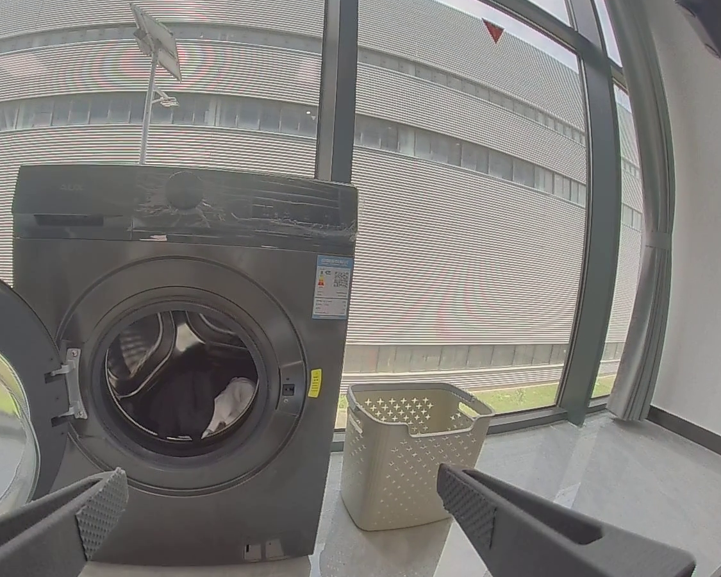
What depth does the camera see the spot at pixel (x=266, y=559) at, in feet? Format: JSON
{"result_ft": 2.0}

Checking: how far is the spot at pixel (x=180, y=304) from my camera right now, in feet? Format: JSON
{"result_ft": 1.6}

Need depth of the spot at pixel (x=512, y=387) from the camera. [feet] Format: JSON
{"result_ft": 5.2}

